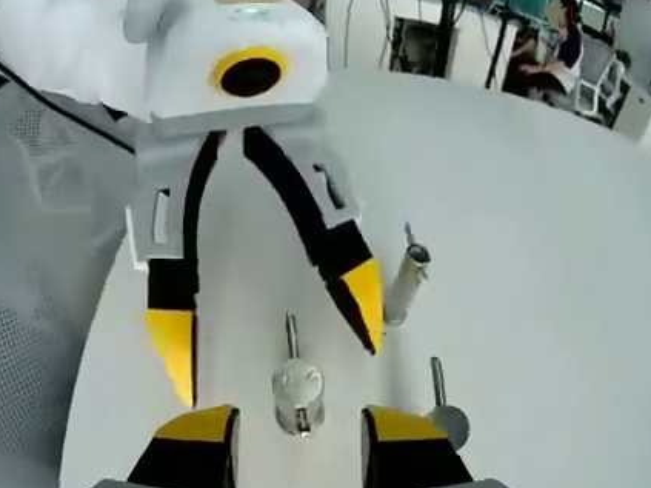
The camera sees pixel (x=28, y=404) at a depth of 14.0 centimetres.
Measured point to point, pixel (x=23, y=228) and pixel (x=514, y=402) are 37.4 centimetres apart.
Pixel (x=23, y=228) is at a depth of 17.0 centimetres.
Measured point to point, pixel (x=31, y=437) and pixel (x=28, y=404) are 2.7 centimetres apart.
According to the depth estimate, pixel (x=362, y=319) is 15.7 centimetres from the camera.
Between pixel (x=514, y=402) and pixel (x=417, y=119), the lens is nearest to pixel (x=514, y=402).
